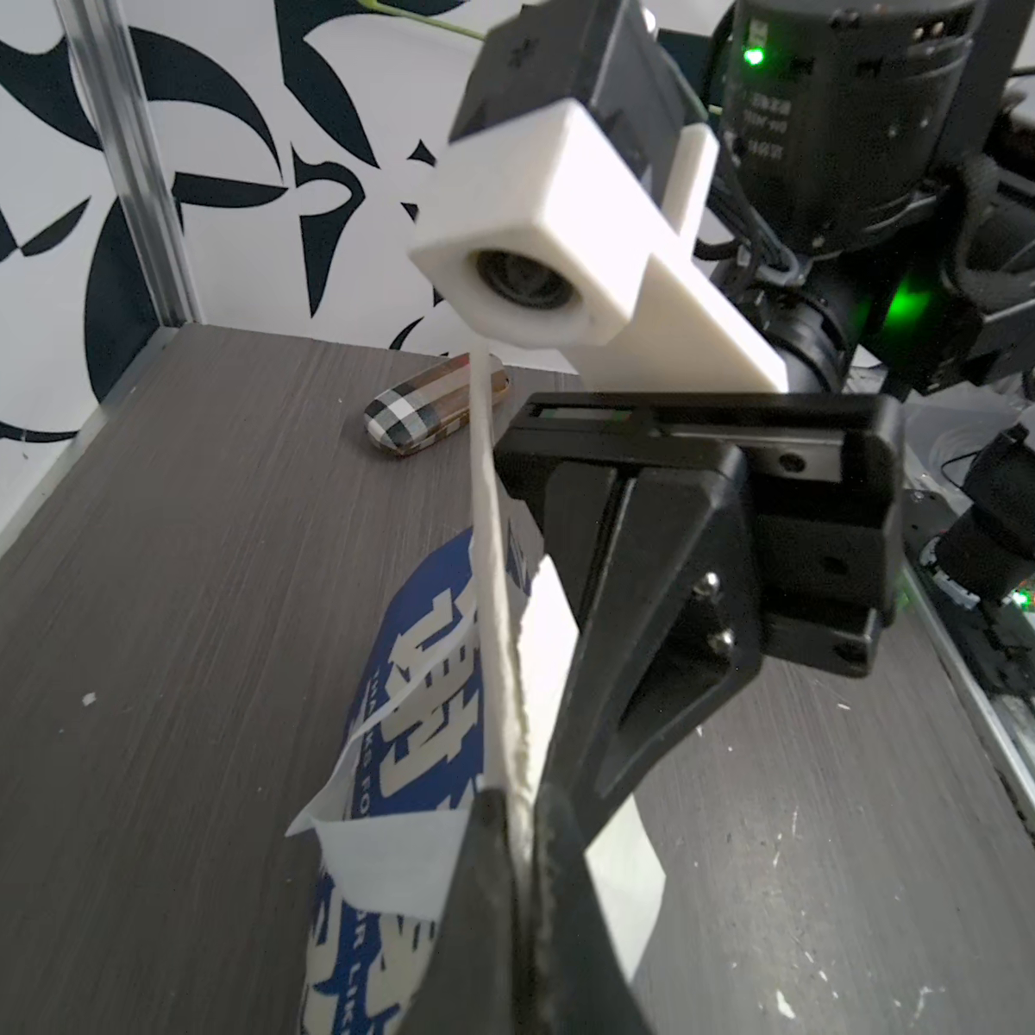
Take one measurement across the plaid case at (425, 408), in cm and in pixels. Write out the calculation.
Actual size ~ 6.1 cm
Opposite edges: (410, 378), (440, 439)
Apparent size = sqrt((440 - 410)**2 + (439 - 378)**2) = 68 px
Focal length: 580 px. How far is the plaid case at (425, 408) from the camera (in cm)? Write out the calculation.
Depth = focal length * actual size / apparent size = 580 * 6.1 / 68 = 52.0 cm
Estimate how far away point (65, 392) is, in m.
0.495
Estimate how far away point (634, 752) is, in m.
0.127
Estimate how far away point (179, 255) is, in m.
0.605
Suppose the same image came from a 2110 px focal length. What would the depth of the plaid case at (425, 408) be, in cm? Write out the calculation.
Depth = focal length * actual size / apparent size = 2110 * 6.1 / 68 = 189.3 cm
